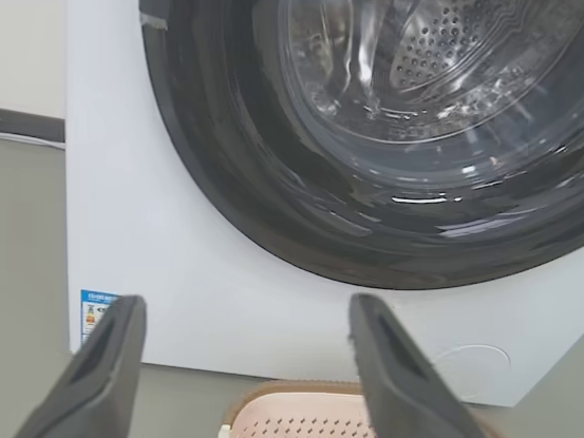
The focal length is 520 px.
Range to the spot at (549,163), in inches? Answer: around 18.6 inches
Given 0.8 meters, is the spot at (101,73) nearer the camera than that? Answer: yes
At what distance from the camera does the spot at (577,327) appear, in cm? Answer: around 60.9 centimeters
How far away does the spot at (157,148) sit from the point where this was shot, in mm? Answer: around 445 millimeters
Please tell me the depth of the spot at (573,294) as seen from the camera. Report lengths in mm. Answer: around 578 millimeters
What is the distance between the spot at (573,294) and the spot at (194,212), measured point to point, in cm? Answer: around 41.8 centimeters
